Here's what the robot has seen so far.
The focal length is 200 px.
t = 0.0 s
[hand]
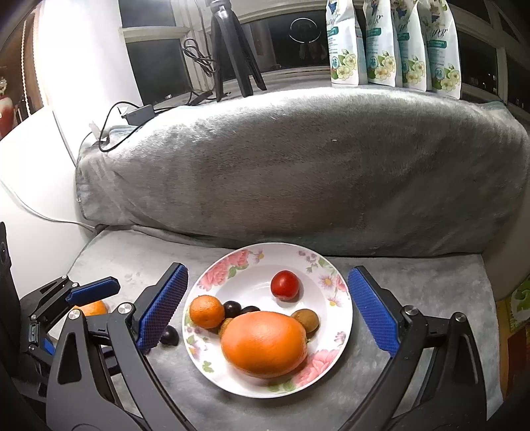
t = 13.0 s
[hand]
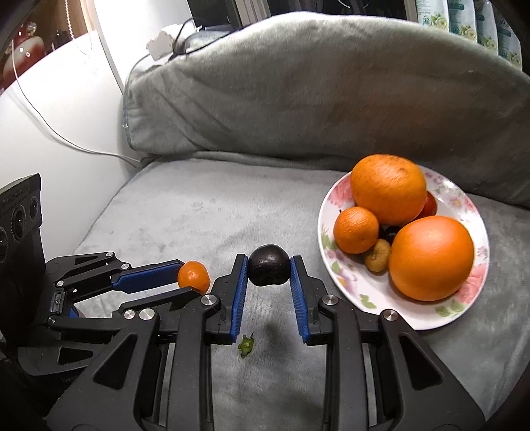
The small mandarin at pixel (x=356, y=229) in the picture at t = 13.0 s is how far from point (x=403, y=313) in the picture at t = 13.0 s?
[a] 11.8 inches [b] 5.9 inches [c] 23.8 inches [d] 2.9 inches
d
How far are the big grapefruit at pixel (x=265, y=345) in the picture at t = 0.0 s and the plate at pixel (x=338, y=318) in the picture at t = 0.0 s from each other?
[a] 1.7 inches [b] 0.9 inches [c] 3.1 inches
c
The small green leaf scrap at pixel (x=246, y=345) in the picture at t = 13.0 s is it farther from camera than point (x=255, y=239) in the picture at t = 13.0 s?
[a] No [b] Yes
a
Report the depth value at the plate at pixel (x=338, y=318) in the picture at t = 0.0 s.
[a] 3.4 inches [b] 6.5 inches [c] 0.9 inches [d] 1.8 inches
b
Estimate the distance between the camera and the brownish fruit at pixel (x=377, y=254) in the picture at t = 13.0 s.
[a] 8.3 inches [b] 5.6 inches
b
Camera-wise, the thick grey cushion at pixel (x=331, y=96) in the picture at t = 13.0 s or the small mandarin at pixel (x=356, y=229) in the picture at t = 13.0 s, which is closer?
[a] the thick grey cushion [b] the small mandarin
b
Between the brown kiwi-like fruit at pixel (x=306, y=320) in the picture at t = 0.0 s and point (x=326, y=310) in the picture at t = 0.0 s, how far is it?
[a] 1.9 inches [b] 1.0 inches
b
